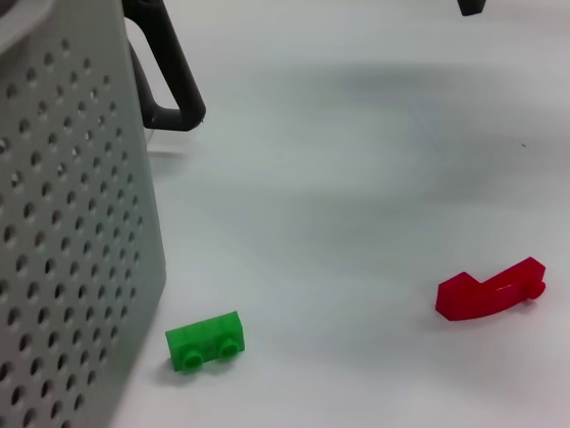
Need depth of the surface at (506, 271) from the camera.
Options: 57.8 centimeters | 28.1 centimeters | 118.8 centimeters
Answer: 28.1 centimeters
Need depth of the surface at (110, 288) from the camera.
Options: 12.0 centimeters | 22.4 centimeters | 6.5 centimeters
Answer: 22.4 centimeters
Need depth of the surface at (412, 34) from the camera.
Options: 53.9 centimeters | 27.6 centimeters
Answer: 53.9 centimeters
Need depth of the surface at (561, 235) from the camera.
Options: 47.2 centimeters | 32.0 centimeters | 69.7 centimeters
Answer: 32.0 centimeters
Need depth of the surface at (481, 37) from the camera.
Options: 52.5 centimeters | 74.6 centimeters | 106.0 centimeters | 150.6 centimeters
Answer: 52.5 centimeters
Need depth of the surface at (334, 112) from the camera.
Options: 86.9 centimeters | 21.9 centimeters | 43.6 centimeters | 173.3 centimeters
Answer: 43.6 centimeters
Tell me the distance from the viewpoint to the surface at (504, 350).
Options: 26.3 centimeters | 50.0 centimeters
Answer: 26.3 centimeters
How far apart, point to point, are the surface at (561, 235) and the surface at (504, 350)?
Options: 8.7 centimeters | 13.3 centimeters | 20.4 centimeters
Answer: 8.7 centimeters
